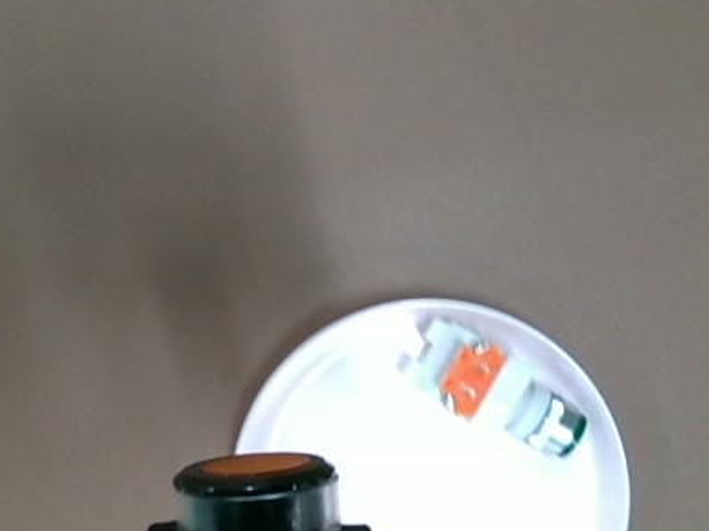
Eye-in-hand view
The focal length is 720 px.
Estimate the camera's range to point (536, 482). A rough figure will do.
About 34 centimetres
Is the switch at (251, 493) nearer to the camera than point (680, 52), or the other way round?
The switch at (251, 493)
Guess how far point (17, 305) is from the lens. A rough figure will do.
About 34 centimetres
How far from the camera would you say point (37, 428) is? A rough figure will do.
About 34 centimetres
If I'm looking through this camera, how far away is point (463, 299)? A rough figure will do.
About 35 centimetres
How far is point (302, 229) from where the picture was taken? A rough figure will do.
About 35 centimetres
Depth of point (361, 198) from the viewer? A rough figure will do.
About 35 centimetres
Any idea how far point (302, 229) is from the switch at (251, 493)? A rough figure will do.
About 23 centimetres
